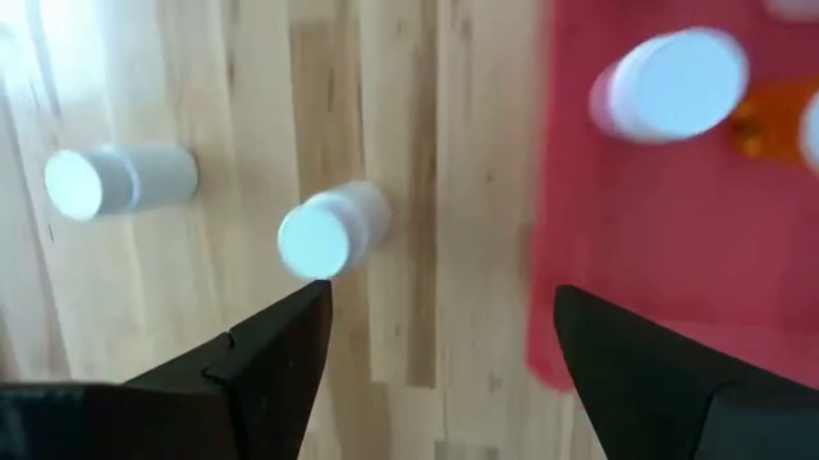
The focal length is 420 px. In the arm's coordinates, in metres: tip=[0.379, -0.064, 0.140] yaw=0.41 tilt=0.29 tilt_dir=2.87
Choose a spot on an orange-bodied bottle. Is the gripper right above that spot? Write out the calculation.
Orange-bodied bottle: pixel (774, 116)
Going straight down, the gripper lands at: (484, 228)
Error right in the picture ≈ 0.118 m
Error up in the picture ≈ 0.057 m
Picture right, in the arm's axes = (cos(yaw), sin(yaw)) = (cos(0.41), sin(0.41)) = (0.917, 0.399)
Picture up, in the arm's axes = (-sin(yaw), cos(yaw)) = (-0.399, 0.917)
Move = error right · picture right + error up · picture up = 0.118 · (0.917, 0.399) + 0.057 · (-0.399, 0.917) = (0.085, 0.099) m
New position = tip + move = (0.379, -0.064) + (0.085, 0.099) = (0.464, 0.035) m
Distance to move = √(0.085² + 0.099²) = 0.130 m
Lined up (within 0.02 m)? 0.130 ≥ 0.02, so no
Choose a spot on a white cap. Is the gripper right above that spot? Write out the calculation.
White cap: pixel (678, 83)
Going straight down, the gripper lands at: (484, 228)
Error right in the picture ≈ 0.071 m
Error up in the picture ≈ 0.065 m
Picture right, in the arm's axes = (cos(yaw), sin(yaw)) = (cos(0.41), sin(0.41)) = (0.917, 0.399)
Picture up, in the arm's axes = (-sin(yaw), cos(yaw)) = (-0.399, 0.917)
Move = error right · picture right + error up · picture up = 0.071 · (0.917, 0.399) + 0.065 · (-0.399, 0.917) = (0.039, 0.088) m
New position = tip + move = (0.379, -0.064) + (0.039, 0.088) = (0.418, 0.024) m
Distance to move = √(0.039² + 0.088²) = 0.096 m
Lined up (within 0.02 m)? 0.096 ≥ 0.02, so no
